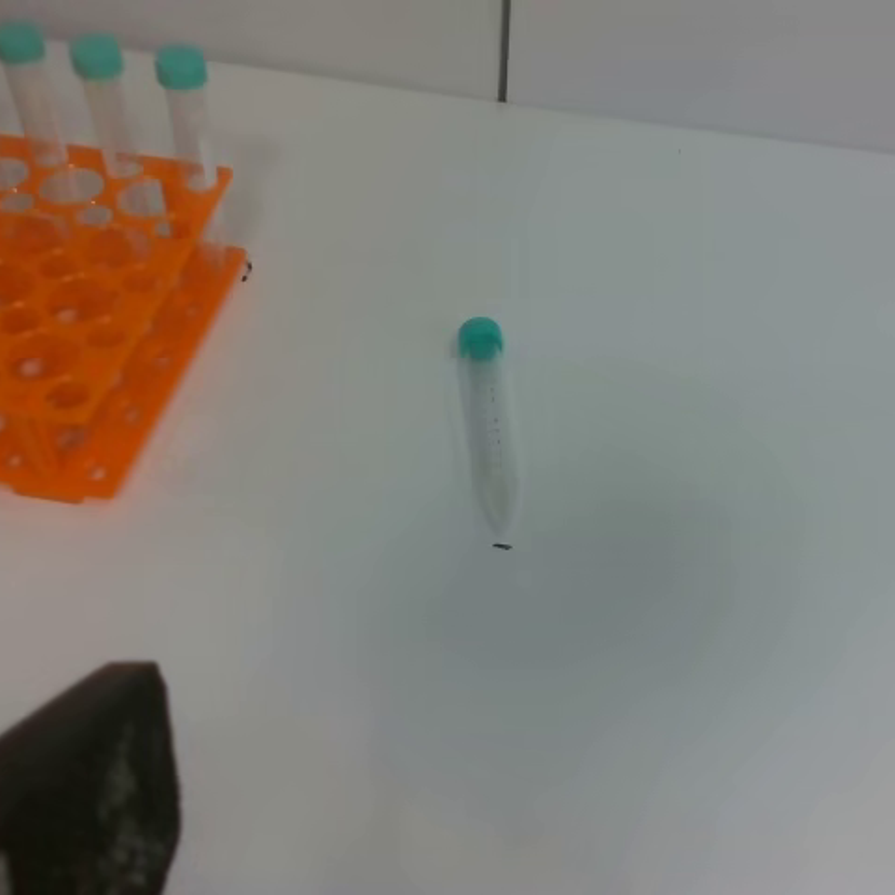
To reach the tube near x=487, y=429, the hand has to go left.
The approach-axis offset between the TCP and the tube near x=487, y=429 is 38 cm.
